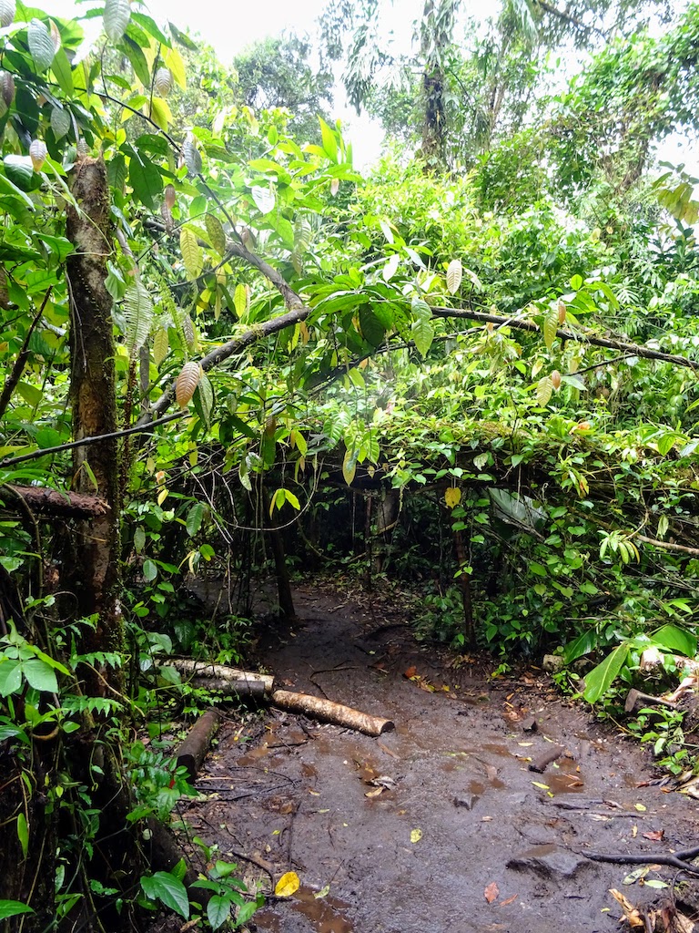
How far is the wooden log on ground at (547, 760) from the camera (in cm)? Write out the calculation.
Edge pixels: (531, 771), (559, 746)
Real size ≈ 23.2 cm
Apparent size = √((559 - 531)² + (771 - 746)²) = 38 px
Focal length ≈ 530 px
Depth = focal length · real size / apparent size = 530 · 23.2 / 38 = 323.6 cm
